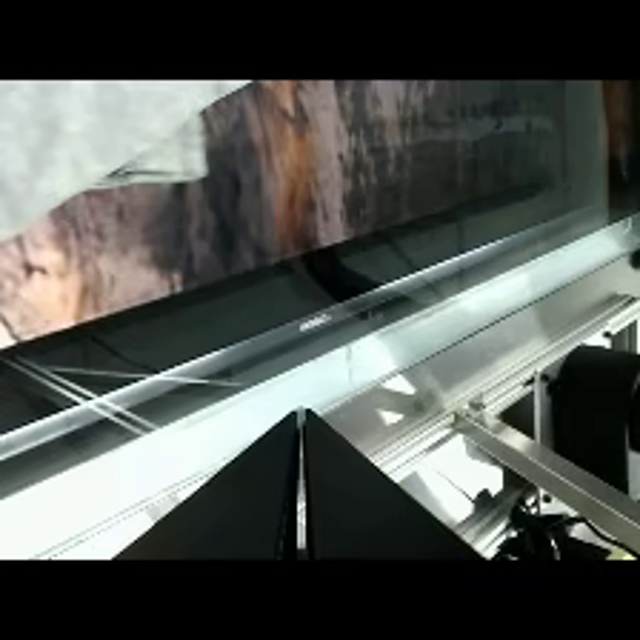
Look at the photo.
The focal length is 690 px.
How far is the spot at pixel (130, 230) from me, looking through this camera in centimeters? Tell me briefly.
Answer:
Estimated at 37.6 cm.
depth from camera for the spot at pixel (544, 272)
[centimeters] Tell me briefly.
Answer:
64.8 cm, roughly.
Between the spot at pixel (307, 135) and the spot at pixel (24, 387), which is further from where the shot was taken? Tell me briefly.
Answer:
The spot at pixel (307, 135) is farther.
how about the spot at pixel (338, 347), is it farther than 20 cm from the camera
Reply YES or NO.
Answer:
YES
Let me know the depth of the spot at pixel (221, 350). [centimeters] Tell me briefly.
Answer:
Maybe 43.1 cm.
